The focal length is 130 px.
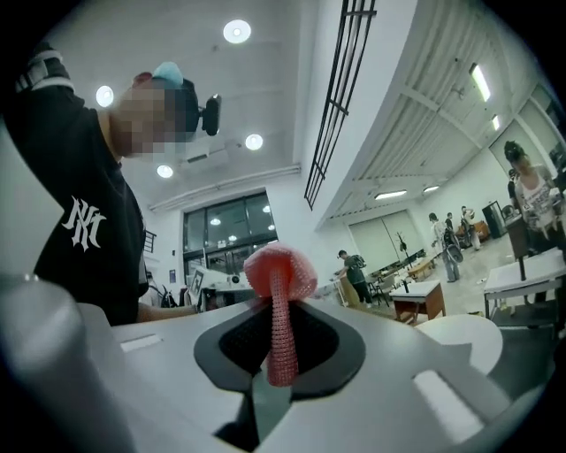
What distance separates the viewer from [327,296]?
122.81 inches

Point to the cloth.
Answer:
(280, 275)

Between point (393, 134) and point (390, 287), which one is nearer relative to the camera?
point (393, 134)

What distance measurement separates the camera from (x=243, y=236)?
4468 millimetres

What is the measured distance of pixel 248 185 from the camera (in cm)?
480.7

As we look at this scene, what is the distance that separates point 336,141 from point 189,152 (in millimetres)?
3985

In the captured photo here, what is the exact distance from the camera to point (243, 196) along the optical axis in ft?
16.432

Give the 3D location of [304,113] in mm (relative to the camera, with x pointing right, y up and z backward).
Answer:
(576, 3165, -2971)

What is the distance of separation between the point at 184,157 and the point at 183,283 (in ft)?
13.918

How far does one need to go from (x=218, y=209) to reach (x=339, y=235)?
14.986 feet

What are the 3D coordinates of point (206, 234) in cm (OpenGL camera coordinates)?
(-285.3, -23.0, -452.2)

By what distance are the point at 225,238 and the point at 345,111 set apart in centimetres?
471.7

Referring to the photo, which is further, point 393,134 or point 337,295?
point 337,295

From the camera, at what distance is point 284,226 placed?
437.5 centimetres

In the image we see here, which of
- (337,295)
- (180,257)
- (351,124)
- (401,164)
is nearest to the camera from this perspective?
(351,124)

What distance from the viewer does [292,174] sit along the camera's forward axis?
503.8 centimetres

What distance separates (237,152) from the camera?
4.225 metres

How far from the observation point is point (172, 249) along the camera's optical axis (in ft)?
13.162
